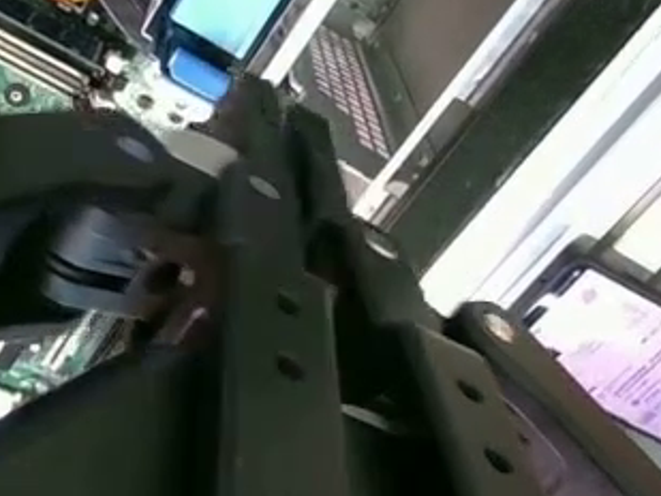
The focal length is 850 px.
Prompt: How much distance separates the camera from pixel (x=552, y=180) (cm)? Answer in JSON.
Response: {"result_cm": 43.7}

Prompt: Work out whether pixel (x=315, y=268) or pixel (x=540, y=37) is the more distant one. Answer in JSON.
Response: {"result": "pixel (x=540, y=37)"}

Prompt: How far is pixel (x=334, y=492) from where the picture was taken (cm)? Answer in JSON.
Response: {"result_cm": 7.5}

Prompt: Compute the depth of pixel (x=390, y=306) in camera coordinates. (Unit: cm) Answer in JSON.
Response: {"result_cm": 11.9}

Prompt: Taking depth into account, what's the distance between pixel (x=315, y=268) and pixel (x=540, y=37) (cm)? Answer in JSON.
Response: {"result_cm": 10.9}

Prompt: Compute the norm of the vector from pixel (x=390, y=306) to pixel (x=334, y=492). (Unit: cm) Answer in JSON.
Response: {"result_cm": 4.6}

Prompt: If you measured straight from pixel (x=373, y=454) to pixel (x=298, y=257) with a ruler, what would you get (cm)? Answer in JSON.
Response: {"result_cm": 2.7}

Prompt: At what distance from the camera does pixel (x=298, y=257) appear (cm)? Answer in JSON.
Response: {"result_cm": 11.0}

